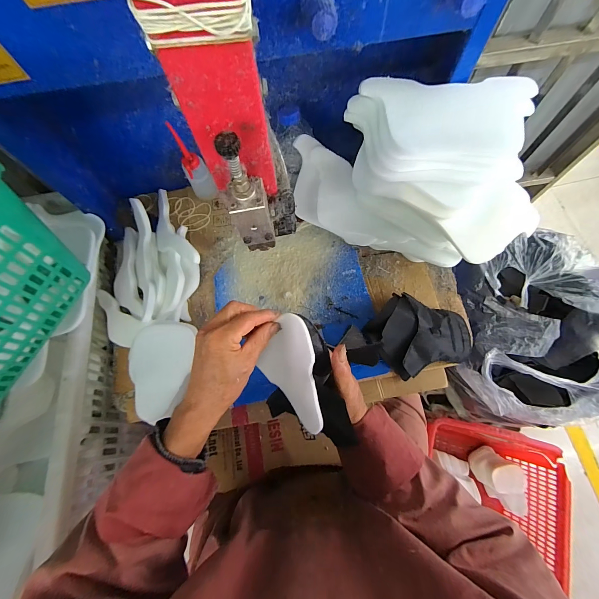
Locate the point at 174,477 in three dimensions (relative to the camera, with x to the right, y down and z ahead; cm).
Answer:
(-12.4, 17.6, 28.5)

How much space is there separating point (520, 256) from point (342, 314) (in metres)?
0.494

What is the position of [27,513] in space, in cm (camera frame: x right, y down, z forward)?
(-38.1, 29.9, 40.3)

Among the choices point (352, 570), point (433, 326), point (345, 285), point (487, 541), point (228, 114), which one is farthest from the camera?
point (345, 285)

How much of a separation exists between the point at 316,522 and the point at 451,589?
0.175 metres

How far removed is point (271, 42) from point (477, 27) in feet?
0.860

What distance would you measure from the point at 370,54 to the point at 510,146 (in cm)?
26.4

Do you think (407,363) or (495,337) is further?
(495,337)

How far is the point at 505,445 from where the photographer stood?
0.955 metres

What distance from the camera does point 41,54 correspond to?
311 millimetres

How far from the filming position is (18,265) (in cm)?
32.3

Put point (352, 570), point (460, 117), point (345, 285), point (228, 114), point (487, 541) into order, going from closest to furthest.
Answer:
point (228, 114), point (352, 570), point (487, 541), point (460, 117), point (345, 285)

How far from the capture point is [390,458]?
353mm

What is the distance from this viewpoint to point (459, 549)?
1.011ft

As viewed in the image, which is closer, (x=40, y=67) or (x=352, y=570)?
(x=352, y=570)

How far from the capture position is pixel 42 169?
47.7cm

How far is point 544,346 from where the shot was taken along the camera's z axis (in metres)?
0.606

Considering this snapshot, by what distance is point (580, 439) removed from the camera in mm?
1036

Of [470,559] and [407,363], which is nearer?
[470,559]

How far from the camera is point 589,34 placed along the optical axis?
1.658 feet

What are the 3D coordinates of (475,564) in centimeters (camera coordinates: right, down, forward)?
(18.1, 27.3, 29.6)

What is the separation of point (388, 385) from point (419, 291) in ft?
0.626

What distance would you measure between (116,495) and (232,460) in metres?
0.307
